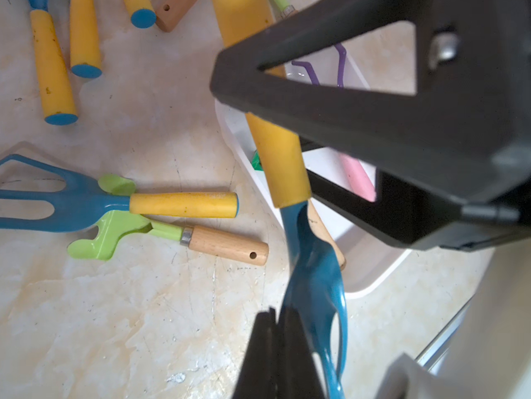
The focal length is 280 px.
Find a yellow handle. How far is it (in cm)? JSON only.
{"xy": [60, 112], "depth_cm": 25.2}
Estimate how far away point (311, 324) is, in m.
0.115
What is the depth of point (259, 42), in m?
0.088
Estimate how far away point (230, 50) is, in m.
0.093
